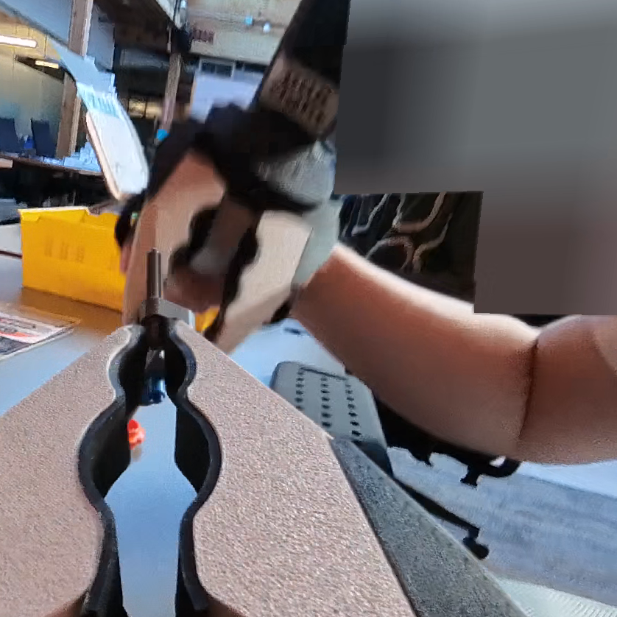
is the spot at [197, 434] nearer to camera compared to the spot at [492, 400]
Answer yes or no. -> Yes
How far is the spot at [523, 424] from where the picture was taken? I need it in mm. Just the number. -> 498
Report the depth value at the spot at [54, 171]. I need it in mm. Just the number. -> 4592
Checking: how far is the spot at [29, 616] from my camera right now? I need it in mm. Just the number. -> 59
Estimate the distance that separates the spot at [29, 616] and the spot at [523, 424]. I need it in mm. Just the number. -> 479
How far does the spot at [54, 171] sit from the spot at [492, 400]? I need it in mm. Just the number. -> 4809
